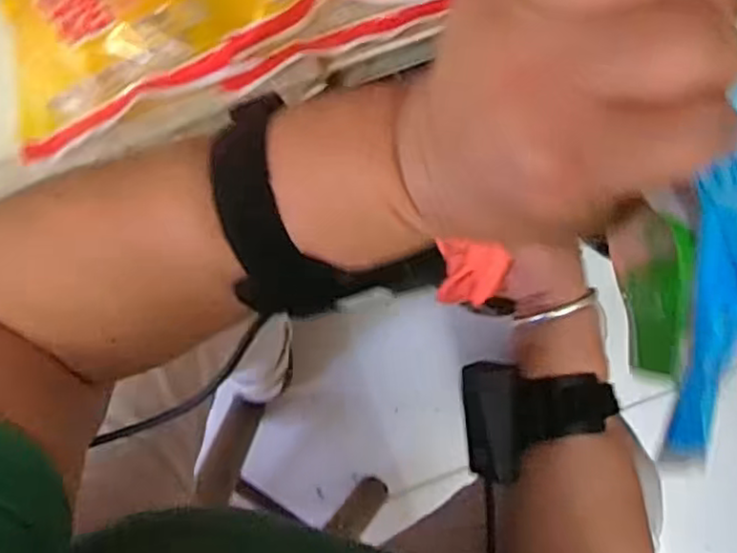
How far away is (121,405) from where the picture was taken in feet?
1.515

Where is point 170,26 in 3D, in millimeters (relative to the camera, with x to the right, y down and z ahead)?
(-111, -145, 386)

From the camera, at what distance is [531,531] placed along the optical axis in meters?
0.406

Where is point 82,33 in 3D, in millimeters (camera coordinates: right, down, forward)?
(-159, -140, 393)

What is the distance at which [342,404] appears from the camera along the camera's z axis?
3.158ft

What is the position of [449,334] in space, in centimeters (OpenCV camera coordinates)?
(11.7, 7.9, 91.5)

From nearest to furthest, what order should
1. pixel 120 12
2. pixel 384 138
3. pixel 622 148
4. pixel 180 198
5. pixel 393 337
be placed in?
pixel 622 148 → pixel 384 138 → pixel 180 198 → pixel 120 12 → pixel 393 337

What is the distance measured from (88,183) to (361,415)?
2.492ft

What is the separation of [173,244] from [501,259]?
0.839 ft

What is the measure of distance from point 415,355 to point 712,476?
1.524ft

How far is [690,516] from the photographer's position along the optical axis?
0.918 m

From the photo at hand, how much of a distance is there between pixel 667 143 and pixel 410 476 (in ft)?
2.779

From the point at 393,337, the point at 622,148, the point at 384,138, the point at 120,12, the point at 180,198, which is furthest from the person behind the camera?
the point at 393,337

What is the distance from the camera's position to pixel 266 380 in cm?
84.5

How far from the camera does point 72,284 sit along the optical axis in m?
0.234

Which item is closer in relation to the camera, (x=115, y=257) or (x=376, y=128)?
(x=376, y=128)

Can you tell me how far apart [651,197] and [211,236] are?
141 millimetres

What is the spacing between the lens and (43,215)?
0.240 meters

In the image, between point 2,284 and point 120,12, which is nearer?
point 2,284

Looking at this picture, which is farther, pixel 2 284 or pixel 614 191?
pixel 2 284

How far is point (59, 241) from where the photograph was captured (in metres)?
0.236

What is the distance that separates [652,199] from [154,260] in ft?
0.520

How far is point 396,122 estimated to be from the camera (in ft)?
0.672
